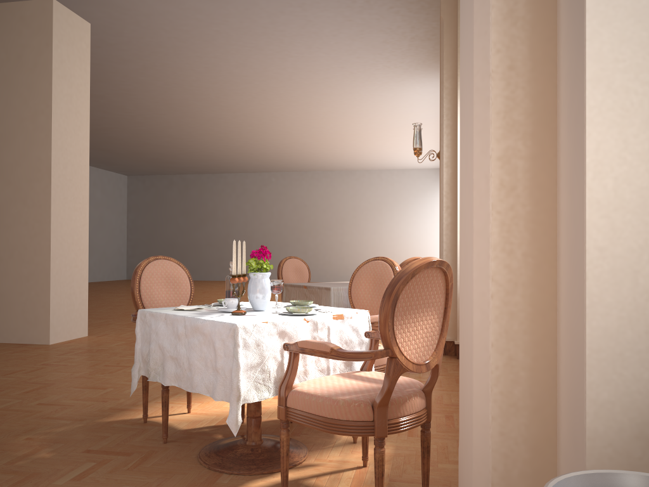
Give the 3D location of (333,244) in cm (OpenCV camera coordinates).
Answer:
(31, -21, 2015)

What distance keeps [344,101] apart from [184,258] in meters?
12.0

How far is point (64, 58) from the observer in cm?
606

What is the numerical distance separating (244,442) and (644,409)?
82.5 inches

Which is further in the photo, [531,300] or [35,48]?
[35,48]

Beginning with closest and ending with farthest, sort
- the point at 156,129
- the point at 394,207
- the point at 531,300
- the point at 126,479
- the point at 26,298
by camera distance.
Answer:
the point at 531,300 < the point at 126,479 < the point at 26,298 < the point at 156,129 < the point at 394,207

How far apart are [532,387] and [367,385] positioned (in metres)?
1.19

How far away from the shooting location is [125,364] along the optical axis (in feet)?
15.7

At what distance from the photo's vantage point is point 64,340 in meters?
6.07

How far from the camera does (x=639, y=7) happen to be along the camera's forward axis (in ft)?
2.77

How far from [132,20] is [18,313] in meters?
4.00

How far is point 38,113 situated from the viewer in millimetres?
5892

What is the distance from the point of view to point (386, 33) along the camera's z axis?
7728 mm

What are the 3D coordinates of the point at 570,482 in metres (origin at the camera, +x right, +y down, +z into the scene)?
(0.30, 0.28, 0.68)

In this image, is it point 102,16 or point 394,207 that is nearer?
point 102,16

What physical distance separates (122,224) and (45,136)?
16231 mm

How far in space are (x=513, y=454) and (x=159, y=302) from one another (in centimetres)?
253

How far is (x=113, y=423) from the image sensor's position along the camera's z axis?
3107 millimetres

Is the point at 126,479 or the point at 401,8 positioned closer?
the point at 126,479

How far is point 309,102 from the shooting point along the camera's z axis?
11216 millimetres

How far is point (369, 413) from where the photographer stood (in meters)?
1.95

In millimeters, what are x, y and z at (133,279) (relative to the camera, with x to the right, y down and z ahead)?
(-1071, 166, 3151)

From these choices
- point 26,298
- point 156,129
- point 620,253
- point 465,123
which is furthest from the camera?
point 156,129
